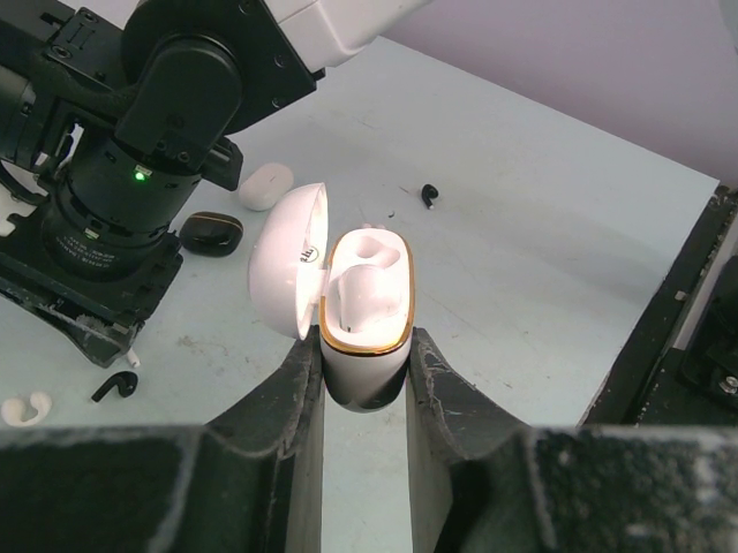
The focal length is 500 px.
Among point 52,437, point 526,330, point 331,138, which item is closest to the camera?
point 52,437

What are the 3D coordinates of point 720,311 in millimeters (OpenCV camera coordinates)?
(311, 31, 427)

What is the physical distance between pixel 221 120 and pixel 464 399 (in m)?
0.163

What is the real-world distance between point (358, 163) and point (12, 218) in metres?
0.367

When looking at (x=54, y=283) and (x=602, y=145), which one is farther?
(x=602, y=145)

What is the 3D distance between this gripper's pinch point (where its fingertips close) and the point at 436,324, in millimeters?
277

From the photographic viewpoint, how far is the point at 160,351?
1.244 feet

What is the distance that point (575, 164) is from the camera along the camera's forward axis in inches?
24.19

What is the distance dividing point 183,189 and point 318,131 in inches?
15.44

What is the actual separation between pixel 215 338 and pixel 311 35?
0.266 metres

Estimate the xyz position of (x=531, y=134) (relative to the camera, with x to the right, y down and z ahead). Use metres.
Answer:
(0.217, -0.190, 0.656)

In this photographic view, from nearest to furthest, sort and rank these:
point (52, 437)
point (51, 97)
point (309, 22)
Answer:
point (52, 437)
point (309, 22)
point (51, 97)

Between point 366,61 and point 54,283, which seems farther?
point 366,61

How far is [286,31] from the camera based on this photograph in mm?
188

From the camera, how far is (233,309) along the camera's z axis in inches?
16.29

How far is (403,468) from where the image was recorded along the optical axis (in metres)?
0.333

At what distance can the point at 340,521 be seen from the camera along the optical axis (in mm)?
306

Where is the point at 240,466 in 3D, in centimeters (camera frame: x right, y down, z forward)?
(-1.1, 1.7, 4.4)

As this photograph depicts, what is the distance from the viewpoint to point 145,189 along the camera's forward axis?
0.765 feet

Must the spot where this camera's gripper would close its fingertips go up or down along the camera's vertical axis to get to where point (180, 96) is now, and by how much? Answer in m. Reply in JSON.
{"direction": "up", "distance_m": 0.089}

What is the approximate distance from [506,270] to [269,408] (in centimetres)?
41.5

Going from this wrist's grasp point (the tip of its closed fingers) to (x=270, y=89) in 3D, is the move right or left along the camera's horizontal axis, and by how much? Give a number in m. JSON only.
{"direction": "left", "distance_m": 0.041}

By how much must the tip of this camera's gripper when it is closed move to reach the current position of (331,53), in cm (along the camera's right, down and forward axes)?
(-1.6, -10.6, 4.5)

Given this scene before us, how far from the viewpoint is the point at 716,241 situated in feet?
1.770

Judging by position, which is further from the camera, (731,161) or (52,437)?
(731,161)

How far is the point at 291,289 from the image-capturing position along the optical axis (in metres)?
0.106

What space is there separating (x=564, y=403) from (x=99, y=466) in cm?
39.3
